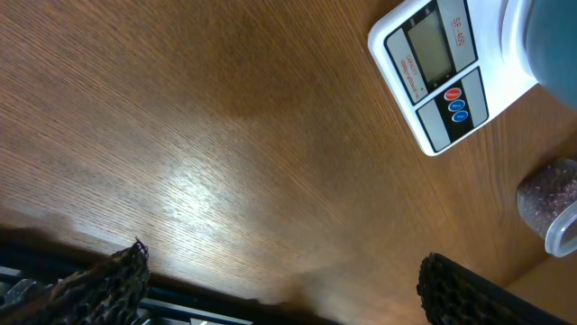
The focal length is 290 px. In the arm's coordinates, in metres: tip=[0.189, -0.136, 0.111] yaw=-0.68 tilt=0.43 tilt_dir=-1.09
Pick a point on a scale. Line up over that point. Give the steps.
Scale: at (447, 43)
Going straight down, the gripper lands at: (213, 110)
Gap right in the picture: about 0.161 m
Gap up in the picture: about 0.033 m
Picture right, in the arm's axes = (cos(yaw), sin(yaw)) = (cos(-0.68), sin(-0.68)) = (0.778, -0.629)
Picture up, in the arm's axes = (-sin(yaw), cos(yaw)) = (0.629, 0.778)
Move = gap right * picture right + gap up * picture up = 0.161 * (0.778, -0.629) + 0.033 * (0.629, 0.778) = (0.146, -0.076) m
New position = tip + move = (0.189, -0.136) + (0.146, -0.076) = (0.335, -0.212) m
Distance to move = sqrt(0.146^2 + (-0.076)^2) = 0.165 m
Lined up already (within 0.02 m)? 0.165 >= 0.02, so no
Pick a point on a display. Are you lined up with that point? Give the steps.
Display: at (425, 34)
Going straight down, the gripper lands at: (213, 110)
Gap right in the picture: about 0.141 m
Gap up in the picture: about 0.041 m
Picture right, in the arm's axes = (cos(yaw), sin(yaw)) = (cos(-0.68), sin(-0.68)) = (0.778, -0.629)
Picture up, in the arm's axes = (-sin(yaw), cos(yaw)) = (0.629, 0.778)
Move = gap right * picture right + gap up * picture up = 0.141 * (0.778, -0.629) + 0.041 * (0.629, 0.778) = (0.135, -0.057) m
New position = tip + move = (0.189, -0.136) + (0.135, -0.057) = (0.324, -0.193) m
Distance to move = sqrt(0.135^2 + (-0.057)^2) = 0.147 m
Lined up (within 0.02 m)? 0.147 >= 0.02, so no
